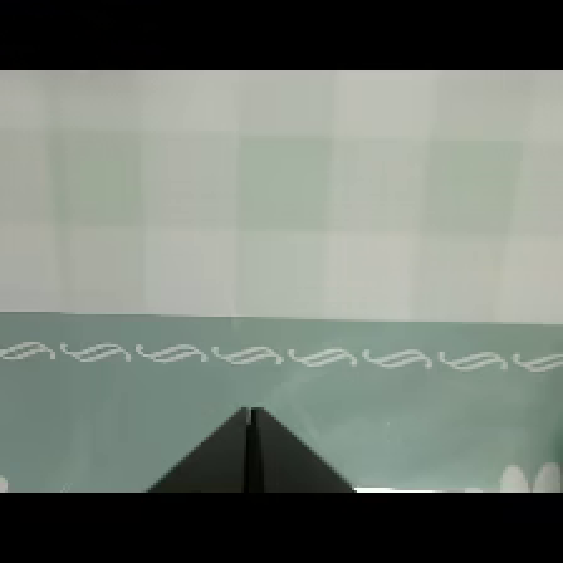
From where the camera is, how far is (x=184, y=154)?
249mm

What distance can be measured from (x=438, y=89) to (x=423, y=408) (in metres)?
0.149

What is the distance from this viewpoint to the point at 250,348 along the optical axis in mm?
276

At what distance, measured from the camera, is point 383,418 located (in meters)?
0.289

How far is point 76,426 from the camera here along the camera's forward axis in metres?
0.288

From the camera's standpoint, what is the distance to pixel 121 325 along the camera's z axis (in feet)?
0.891

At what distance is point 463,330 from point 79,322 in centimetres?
18.3

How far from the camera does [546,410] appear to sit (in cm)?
29.0

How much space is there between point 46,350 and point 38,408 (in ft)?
0.103

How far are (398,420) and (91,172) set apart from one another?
189 mm

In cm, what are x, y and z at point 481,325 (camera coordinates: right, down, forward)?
(11.3, 0.6, 27.5)

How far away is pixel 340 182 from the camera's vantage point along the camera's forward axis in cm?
25.4

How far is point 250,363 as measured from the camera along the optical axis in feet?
0.913

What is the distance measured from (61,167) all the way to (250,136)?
0.271 ft

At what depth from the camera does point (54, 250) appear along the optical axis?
0.856 feet

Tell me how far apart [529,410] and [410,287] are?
0.299 ft

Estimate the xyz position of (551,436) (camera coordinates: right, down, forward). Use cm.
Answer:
(15.6, 6.3, 29.5)

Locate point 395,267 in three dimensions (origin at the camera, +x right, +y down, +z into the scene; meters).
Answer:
(0.070, -0.021, 0.266)
